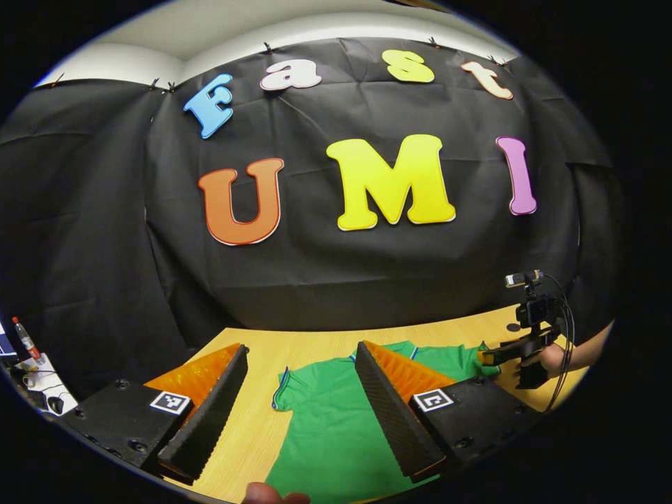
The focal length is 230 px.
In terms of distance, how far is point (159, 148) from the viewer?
56.3cm

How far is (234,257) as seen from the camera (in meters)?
0.647

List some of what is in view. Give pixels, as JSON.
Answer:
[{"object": "bottle", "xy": [25, 336]}, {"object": "shirt", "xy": [327, 427]}]

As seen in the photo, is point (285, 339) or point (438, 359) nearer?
point (438, 359)

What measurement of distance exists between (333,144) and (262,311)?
62.6cm

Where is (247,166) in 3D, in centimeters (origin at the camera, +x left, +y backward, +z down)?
(27.3, -62.6, -31.5)

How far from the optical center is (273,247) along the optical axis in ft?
2.100

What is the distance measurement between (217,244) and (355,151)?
1.761 ft

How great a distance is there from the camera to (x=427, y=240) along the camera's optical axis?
595 mm

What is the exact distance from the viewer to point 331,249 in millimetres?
623

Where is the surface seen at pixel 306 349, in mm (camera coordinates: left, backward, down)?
(71, -551, 301)

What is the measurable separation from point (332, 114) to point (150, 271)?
86.9cm

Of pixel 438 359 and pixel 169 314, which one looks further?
pixel 169 314

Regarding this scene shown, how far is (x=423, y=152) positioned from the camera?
56.1cm

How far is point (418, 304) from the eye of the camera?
2.066ft

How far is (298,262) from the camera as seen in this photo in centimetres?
64.0

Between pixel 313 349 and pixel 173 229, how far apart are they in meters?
0.632

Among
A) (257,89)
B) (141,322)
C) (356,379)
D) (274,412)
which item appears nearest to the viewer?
(274,412)
